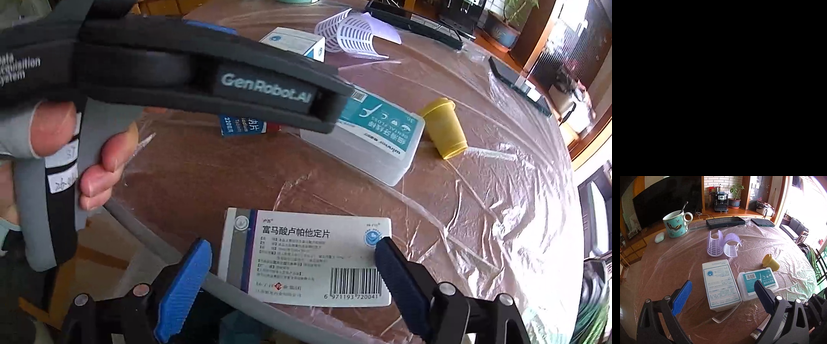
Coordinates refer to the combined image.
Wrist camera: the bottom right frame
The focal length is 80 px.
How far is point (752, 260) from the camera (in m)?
0.198
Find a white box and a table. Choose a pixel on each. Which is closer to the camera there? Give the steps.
White box: at (721, 285), depth ≈ 10.9 cm
Table: at (665, 266), depth ≈ 17.3 cm
Compare the depths: 10.9 < 17.3
Closer: white box
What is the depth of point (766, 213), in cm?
117.6
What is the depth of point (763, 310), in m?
0.122
